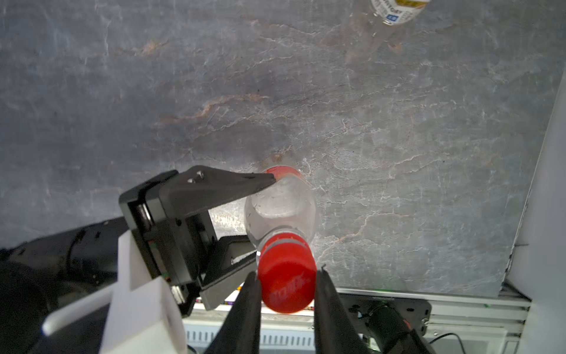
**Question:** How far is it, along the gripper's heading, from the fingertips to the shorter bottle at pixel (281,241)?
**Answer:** 1.1 cm

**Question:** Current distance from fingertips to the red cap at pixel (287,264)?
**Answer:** 1.6 cm

